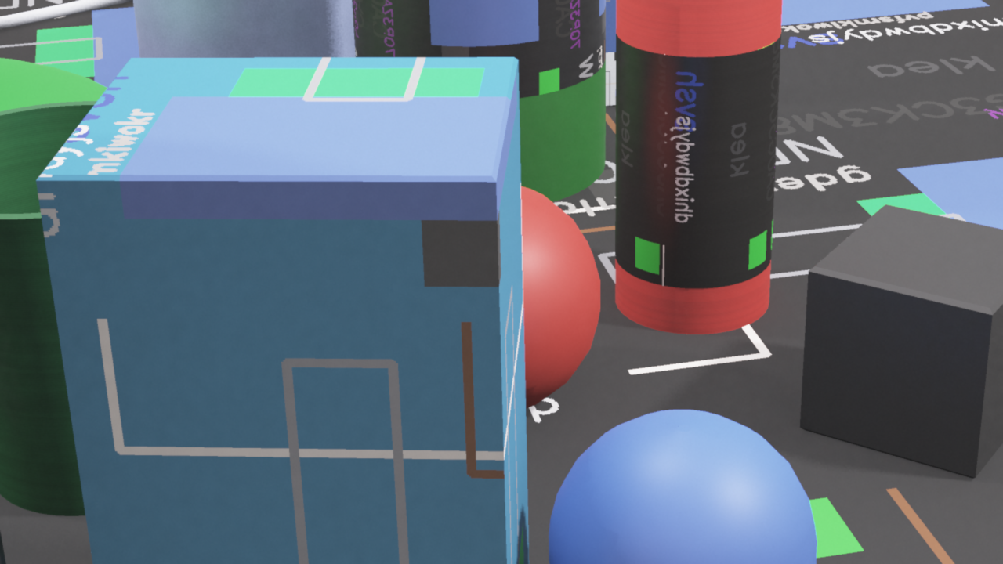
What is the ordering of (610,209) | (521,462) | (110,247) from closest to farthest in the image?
(110,247)
(521,462)
(610,209)

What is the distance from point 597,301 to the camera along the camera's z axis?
47.9cm

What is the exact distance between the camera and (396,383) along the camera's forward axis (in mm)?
333

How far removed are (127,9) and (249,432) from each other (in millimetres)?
537

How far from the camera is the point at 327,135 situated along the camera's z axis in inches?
13.13

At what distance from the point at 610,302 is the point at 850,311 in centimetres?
10.9

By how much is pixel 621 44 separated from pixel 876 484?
143mm

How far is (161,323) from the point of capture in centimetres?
33.0

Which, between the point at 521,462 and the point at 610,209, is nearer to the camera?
the point at 521,462

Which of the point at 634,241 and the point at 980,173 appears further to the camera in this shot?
the point at 980,173

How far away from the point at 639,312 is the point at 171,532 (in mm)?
218

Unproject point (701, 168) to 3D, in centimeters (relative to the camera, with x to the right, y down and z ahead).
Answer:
(5.6, -3.2, 50.9)

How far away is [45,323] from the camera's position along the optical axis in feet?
1.380

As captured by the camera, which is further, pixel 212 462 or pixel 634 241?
pixel 634 241

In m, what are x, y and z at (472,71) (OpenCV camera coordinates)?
(-0.006, -0.042, 0.364)

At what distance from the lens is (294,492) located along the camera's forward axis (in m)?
0.345

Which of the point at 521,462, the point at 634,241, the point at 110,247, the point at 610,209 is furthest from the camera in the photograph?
the point at 610,209

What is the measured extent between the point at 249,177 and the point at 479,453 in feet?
0.222

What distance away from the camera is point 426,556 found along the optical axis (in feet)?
1.145

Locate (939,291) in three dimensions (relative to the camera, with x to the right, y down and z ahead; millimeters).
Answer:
(108, 2, 446)

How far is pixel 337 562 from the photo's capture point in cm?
35.1

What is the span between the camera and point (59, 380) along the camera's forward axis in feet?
1.409

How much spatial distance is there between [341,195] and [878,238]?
20.3cm
